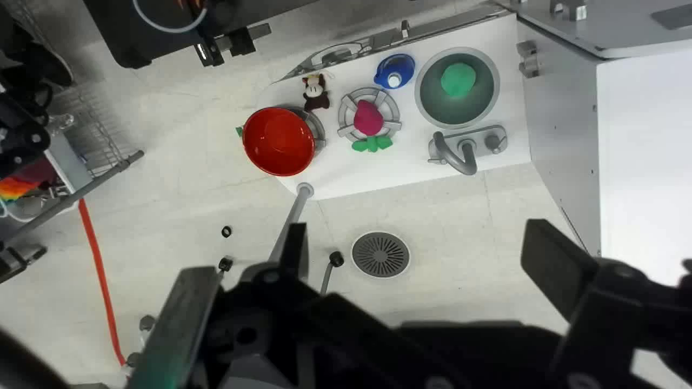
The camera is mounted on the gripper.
The distance between the lens and the red bowl at (x=277, y=134) is 0.91 metres.
For the red bowl at (x=277, y=134), the width is 0.16 metres.
